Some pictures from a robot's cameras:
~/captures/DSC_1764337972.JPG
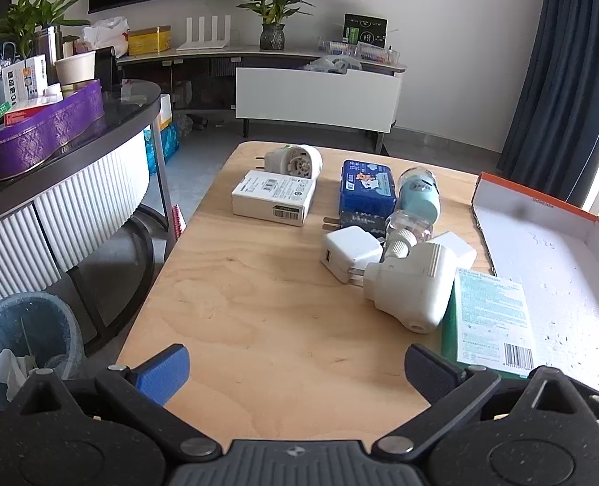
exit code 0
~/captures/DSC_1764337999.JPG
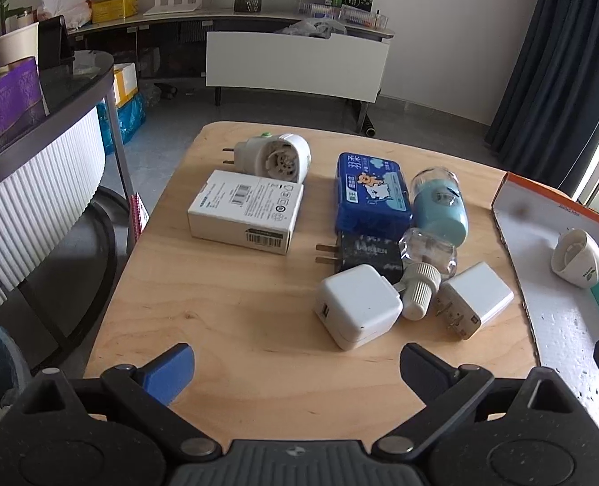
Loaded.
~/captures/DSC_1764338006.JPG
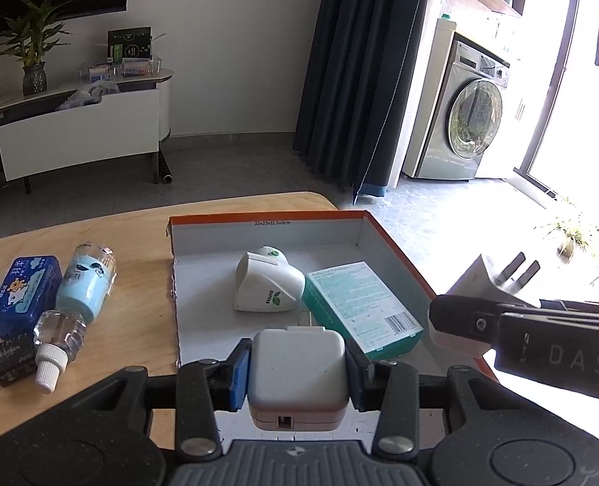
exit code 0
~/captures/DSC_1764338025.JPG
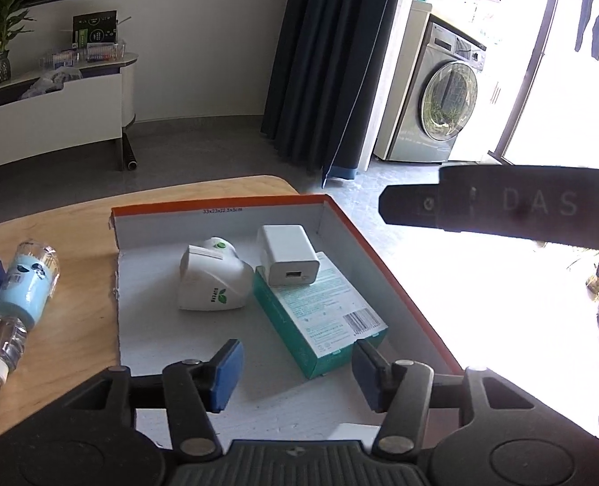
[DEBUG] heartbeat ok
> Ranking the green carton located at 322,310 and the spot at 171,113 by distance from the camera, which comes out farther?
Between the green carton located at 322,310 and the spot at 171,113, the more distant from the lens is the spot at 171,113.
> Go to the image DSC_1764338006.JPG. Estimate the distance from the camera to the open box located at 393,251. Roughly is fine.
The distance from the camera to the open box located at 393,251 comes out to 35 cm.
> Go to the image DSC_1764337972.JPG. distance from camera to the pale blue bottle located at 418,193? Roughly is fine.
Judging by eye, the pale blue bottle located at 418,193 is 33 cm from the camera.
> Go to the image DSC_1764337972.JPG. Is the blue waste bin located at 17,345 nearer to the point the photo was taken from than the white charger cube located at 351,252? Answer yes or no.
no
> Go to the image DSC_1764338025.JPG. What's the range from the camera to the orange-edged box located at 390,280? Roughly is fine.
The orange-edged box located at 390,280 appears at a camera distance of 28 cm.
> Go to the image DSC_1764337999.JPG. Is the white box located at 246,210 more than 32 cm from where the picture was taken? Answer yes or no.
no
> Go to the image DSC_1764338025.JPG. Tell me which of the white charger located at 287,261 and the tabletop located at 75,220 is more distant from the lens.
Of the white charger located at 287,261 and the tabletop located at 75,220, the camera is farther from the tabletop.
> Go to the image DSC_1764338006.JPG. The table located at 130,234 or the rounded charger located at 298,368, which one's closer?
For the rounded charger located at 298,368 versus the table located at 130,234, closer to the camera is the rounded charger.
